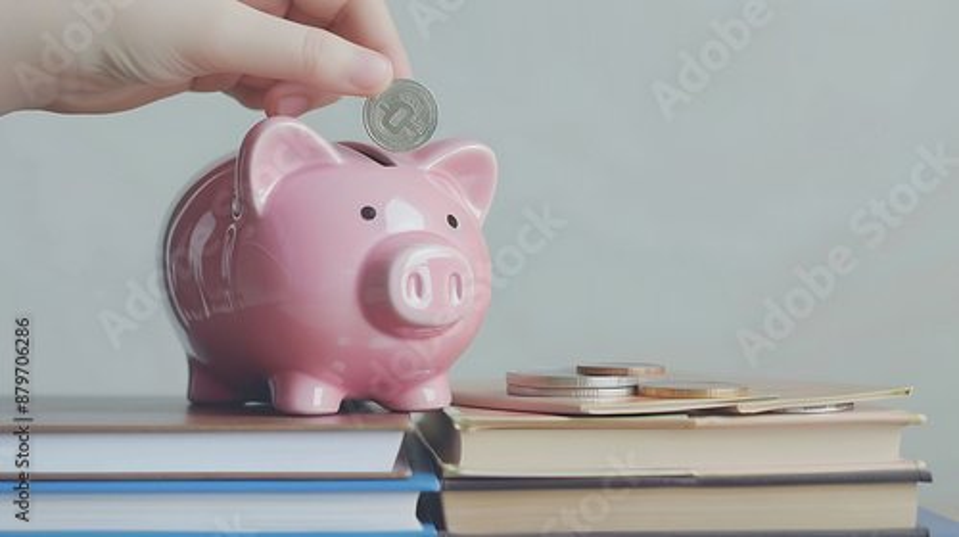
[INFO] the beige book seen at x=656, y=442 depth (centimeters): 56.6
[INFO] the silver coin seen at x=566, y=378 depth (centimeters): 60.8
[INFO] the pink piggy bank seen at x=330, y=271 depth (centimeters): 57.9
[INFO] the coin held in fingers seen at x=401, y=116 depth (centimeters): 65.1
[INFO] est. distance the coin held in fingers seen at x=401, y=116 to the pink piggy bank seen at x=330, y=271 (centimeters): 9.7
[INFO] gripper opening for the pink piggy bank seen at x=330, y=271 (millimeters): 113
